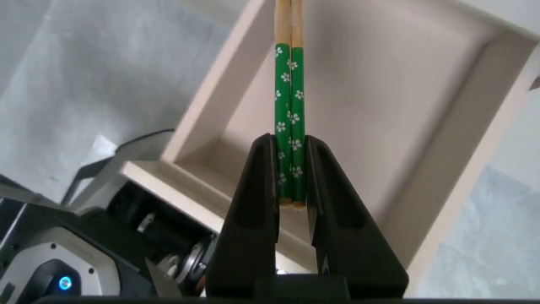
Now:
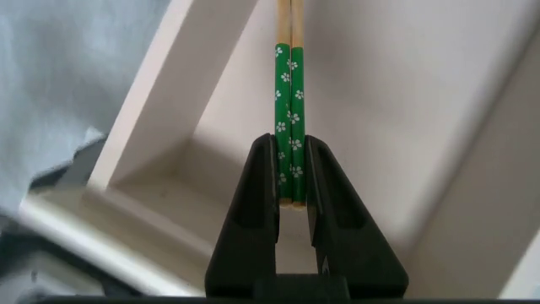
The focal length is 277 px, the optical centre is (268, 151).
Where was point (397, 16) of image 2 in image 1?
[378, 53]
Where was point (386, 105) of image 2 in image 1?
[368, 118]
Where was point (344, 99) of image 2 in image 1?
[338, 112]
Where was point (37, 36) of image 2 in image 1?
[81, 52]
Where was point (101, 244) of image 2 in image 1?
[176, 195]
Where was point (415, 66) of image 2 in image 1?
[390, 90]
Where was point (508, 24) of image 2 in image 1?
[456, 63]
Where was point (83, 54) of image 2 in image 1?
[119, 68]
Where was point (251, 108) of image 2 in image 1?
[268, 116]
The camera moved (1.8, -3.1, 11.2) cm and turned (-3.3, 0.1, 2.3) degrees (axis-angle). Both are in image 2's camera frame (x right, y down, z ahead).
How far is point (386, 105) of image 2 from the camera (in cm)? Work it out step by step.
Same point in image 1: (368, 118)
Lens distortion: small
Corrected for the turn = (368, 118) rotated by (3.3, -0.1, -2.3) degrees = (367, 98)
Parallax in x = 367 - 386 = -19 px
Pixels from centre = 367 - 268 = 99 px
Depth = (focal length × move right - pixels from centre × move ahead) / parallax = (277 × 1.8 - 99 × 11.2) / (-19) = (498.6 - 1108.8) / (-19) = -610.2 / (-19) = 32.1 cm
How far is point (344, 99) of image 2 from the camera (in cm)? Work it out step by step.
Same point in image 1: (338, 112)
Lens distortion: small
Corrected for the turn = (338, 112) rotated by (3.3, -0.1, -2.3) degrees = (336, 93)
Parallax in x = 336 - 344 = -8 px, too small to triangulate
Depth by eye ≈ 33.4 cm
